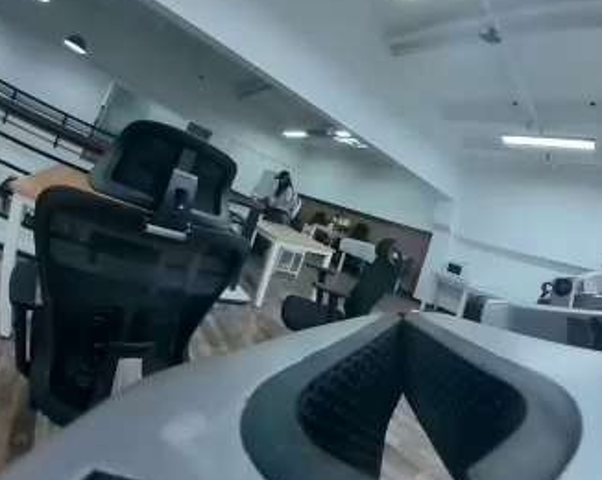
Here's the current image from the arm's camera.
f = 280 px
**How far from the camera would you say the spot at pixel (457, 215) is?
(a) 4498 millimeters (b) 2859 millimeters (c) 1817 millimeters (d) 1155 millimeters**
(a)

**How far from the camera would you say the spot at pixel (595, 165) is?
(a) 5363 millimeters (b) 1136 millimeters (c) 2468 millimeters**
(c)

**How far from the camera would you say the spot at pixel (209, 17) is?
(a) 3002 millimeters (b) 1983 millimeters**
(b)

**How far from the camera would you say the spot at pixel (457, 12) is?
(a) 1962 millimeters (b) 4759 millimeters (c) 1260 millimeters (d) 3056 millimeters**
(a)

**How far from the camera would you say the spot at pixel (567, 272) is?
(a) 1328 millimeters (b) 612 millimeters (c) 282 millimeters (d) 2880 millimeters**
(d)

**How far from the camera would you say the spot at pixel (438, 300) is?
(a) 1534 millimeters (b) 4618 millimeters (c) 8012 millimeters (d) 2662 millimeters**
(b)

